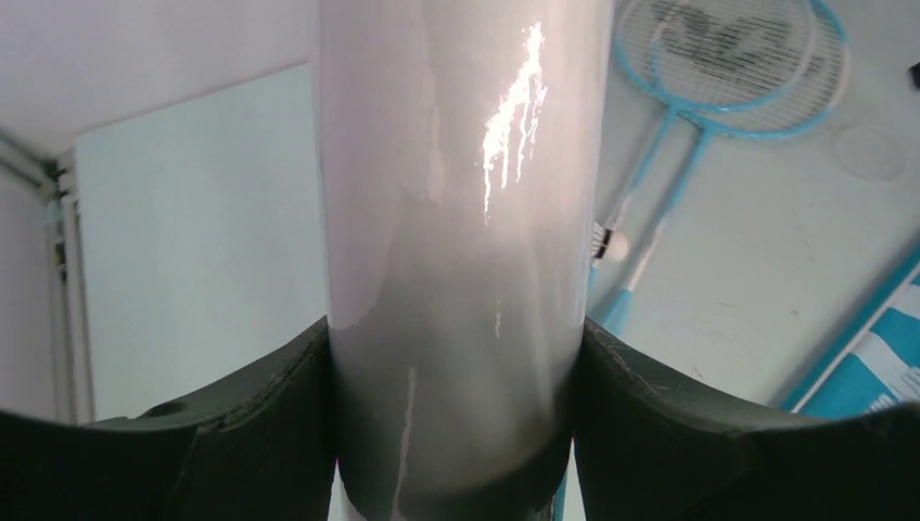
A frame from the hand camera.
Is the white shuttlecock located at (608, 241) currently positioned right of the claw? Yes.
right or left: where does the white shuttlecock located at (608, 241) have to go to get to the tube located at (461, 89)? Left.
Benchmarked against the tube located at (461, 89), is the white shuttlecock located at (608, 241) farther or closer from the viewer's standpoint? Farther.
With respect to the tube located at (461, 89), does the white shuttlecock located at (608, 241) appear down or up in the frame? Down.
